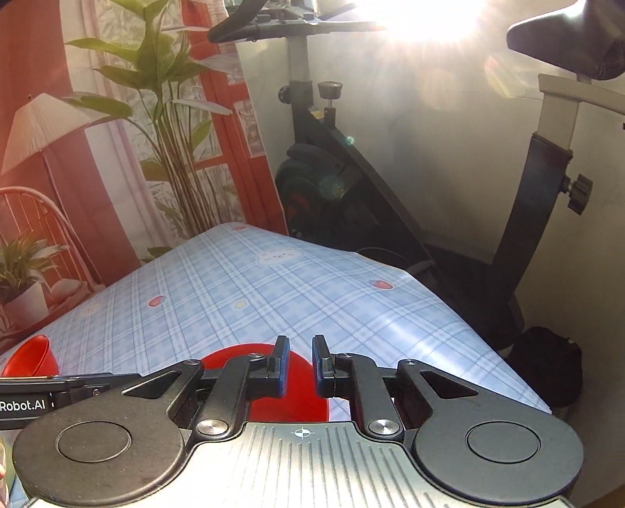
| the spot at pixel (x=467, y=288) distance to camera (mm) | 492 |
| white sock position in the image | no white sock in this image |
